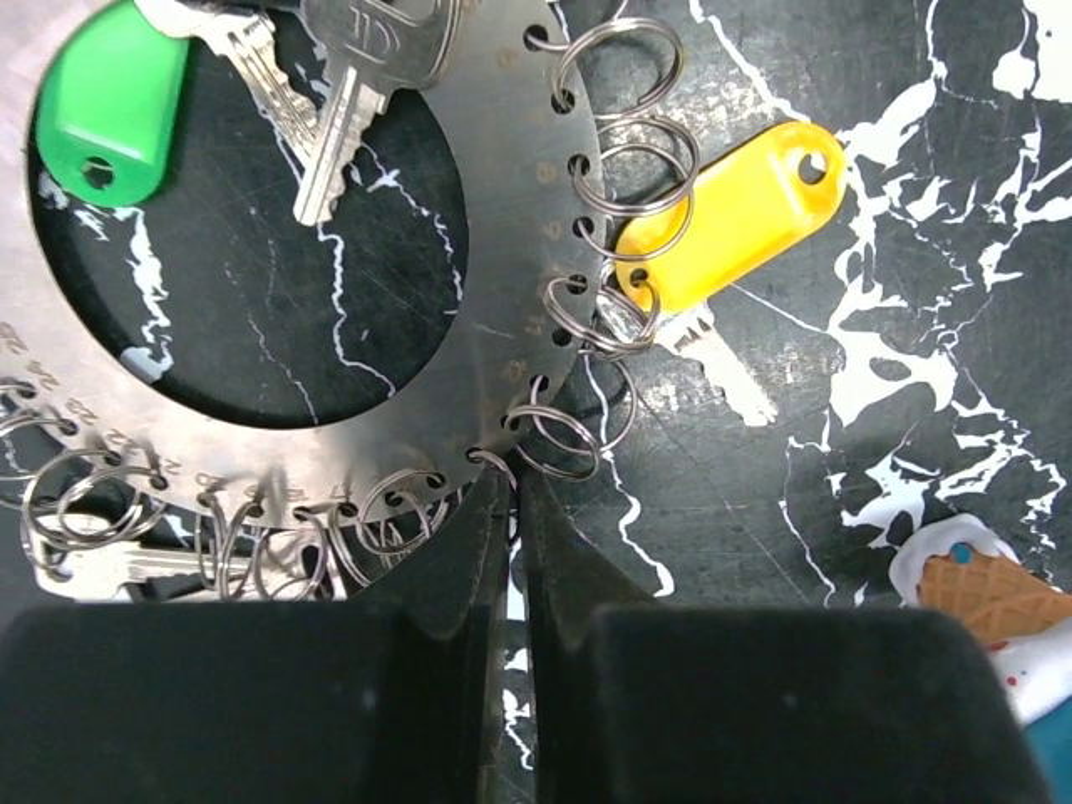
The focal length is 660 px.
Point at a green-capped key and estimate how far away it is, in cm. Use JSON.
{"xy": [113, 84], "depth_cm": 11.9}
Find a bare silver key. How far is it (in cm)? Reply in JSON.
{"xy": [386, 51], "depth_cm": 11.6}
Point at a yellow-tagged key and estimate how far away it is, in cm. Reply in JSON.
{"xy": [776, 191], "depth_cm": 12.5}
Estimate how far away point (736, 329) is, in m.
0.139
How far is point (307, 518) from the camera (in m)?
0.157
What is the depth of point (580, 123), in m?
0.120
